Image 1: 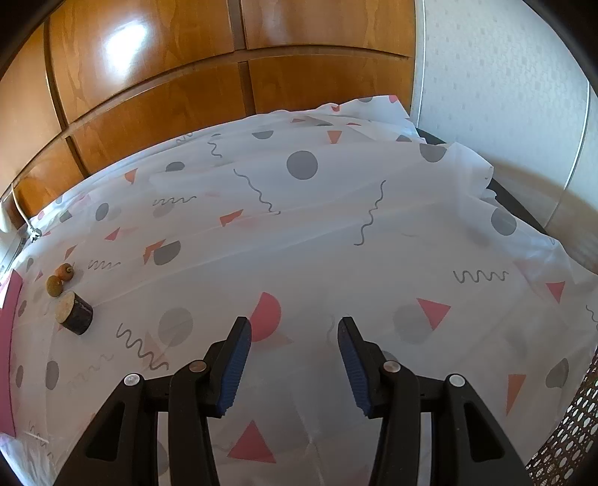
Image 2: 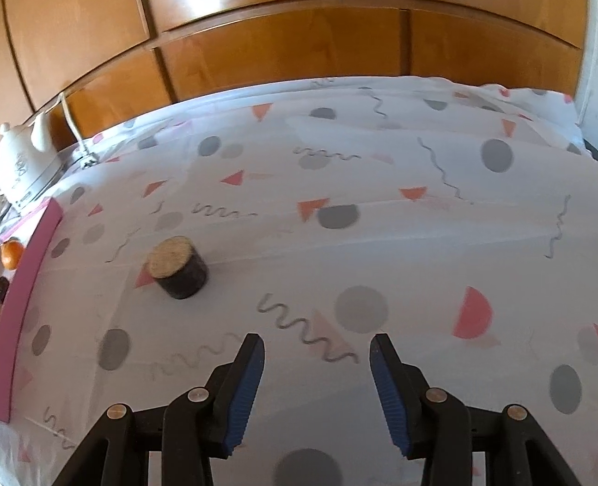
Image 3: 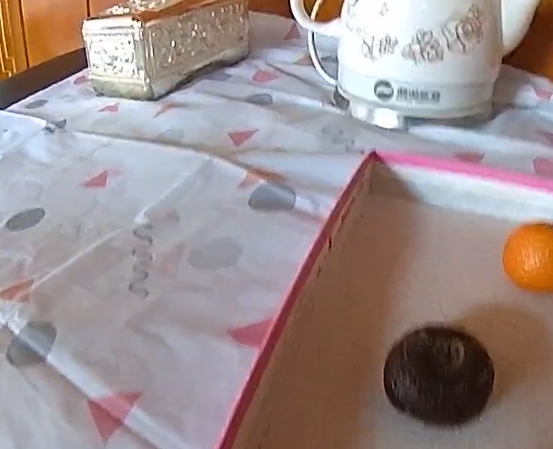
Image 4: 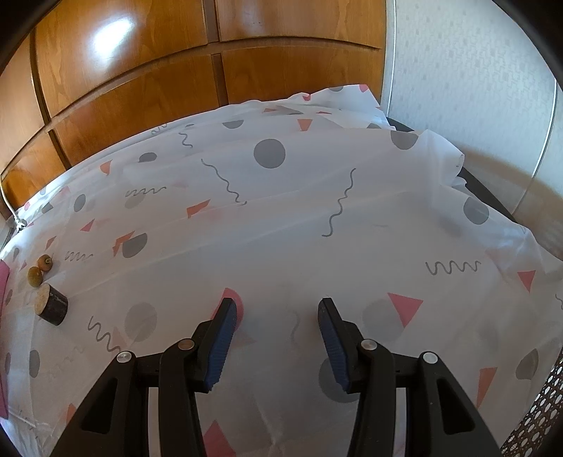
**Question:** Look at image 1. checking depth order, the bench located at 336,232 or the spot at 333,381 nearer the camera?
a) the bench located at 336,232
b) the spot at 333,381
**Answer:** b) the spot at 333,381

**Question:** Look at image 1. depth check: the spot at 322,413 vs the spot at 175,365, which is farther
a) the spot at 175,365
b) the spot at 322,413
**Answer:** a) the spot at 175,365

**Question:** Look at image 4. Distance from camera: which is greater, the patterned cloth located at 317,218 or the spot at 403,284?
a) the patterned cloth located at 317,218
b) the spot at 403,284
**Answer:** a) the patterned cloth located at 317,218

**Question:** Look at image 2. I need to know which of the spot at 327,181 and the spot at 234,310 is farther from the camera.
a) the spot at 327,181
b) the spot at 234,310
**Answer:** a) the spot at 327,181

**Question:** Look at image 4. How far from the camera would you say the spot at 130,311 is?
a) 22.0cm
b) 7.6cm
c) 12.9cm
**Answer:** c) 12.9cm

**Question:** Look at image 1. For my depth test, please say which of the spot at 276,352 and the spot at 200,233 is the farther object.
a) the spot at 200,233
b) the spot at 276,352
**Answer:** a) the spot at 200,233

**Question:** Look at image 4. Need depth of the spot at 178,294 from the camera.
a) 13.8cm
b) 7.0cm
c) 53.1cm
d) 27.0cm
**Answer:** a) 13.8cm

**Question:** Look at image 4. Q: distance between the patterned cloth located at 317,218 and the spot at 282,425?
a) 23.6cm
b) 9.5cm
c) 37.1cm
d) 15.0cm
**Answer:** d) 15.0cm

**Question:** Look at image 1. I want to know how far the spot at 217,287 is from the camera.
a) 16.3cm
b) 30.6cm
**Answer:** a) 16.3cm

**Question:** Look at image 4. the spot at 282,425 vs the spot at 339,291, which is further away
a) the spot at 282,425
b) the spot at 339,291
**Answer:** b) the spot at 339,291

